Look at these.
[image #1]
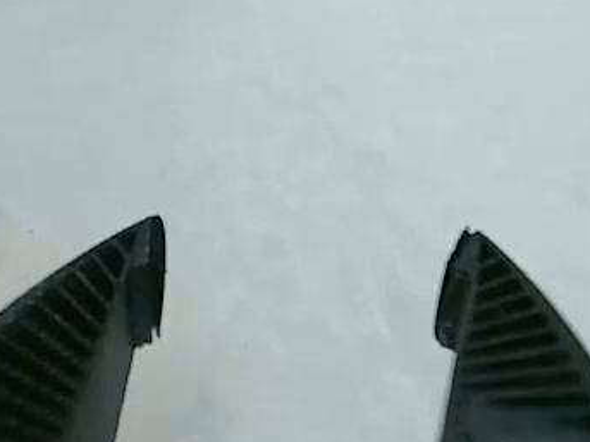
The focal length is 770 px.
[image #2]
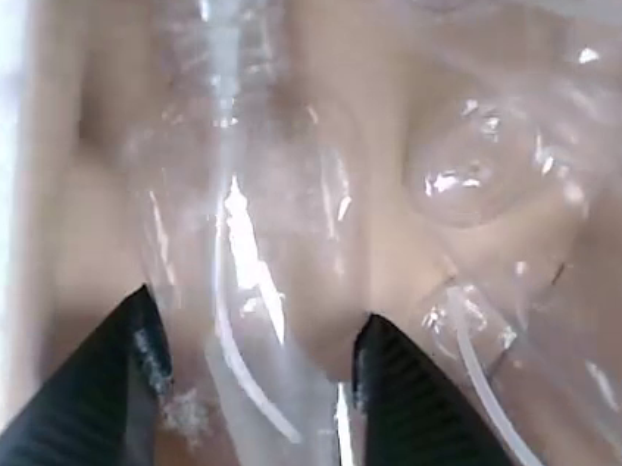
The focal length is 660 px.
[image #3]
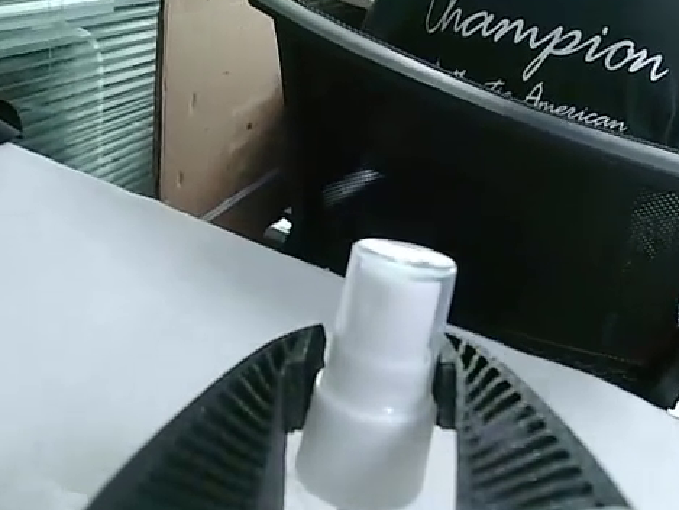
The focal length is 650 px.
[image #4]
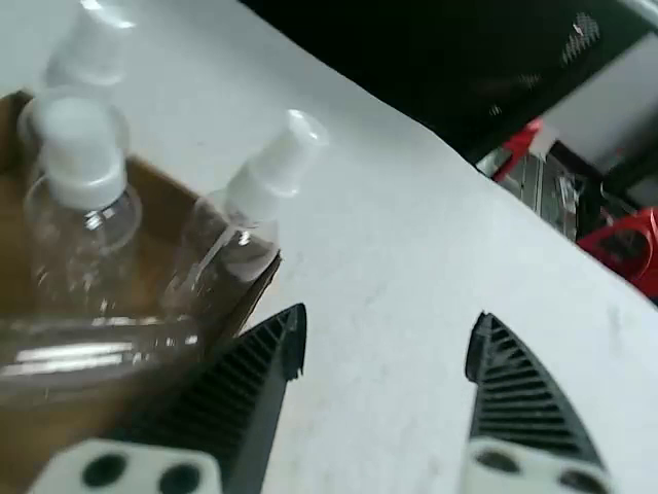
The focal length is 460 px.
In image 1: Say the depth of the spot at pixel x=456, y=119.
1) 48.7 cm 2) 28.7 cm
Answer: 2
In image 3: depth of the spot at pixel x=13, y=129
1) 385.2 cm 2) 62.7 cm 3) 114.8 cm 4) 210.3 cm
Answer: 2
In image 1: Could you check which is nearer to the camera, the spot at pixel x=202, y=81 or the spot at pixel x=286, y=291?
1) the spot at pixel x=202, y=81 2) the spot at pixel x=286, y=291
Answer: 2
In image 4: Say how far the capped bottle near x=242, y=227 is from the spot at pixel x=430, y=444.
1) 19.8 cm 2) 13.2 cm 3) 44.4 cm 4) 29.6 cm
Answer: 1
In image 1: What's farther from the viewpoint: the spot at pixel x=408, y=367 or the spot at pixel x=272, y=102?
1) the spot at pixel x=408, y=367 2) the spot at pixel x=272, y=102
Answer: 2
